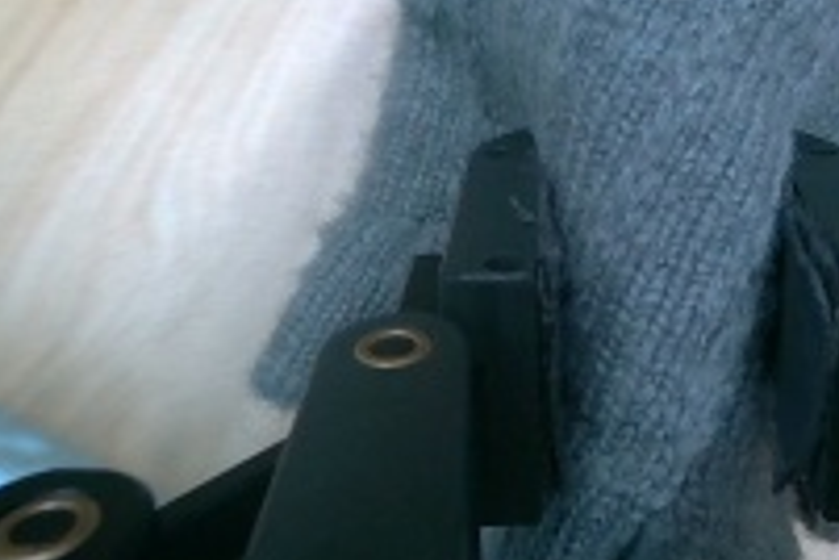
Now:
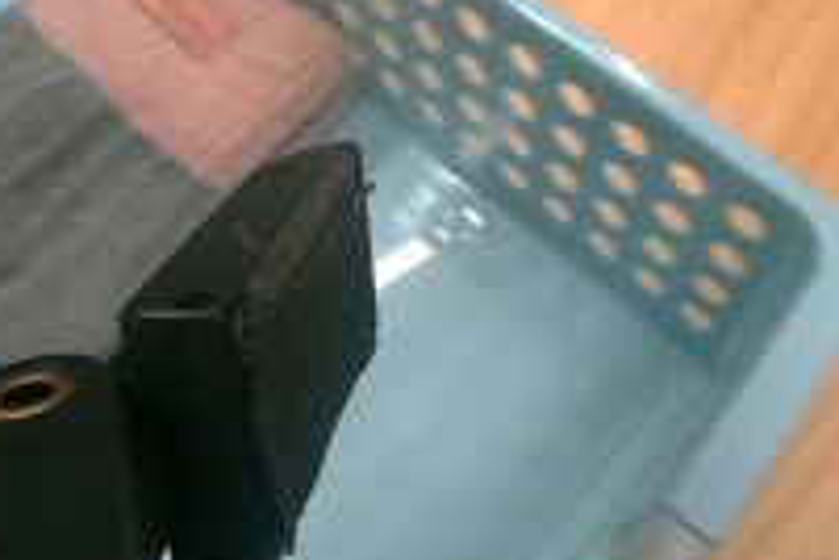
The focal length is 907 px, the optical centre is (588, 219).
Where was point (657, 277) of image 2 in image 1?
out of view
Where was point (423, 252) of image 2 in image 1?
out of view
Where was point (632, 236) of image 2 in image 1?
hidden
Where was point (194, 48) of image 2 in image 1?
moved
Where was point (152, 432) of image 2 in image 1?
on the gripper
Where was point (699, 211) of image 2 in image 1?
out of view
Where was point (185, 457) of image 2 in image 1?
on the gripper
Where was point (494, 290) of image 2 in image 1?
out of view
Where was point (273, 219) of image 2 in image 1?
on the gripper
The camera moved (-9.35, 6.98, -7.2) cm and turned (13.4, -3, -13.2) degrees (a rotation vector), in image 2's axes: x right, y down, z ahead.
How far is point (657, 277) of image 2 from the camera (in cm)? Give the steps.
In image 1: out of view, so can't triangulate
Estimated depth ≈ 22.3 cm
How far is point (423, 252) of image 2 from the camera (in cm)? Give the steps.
In image 1: out of view, so can't triangulate
Estimated depth ≈ 24.9 cm
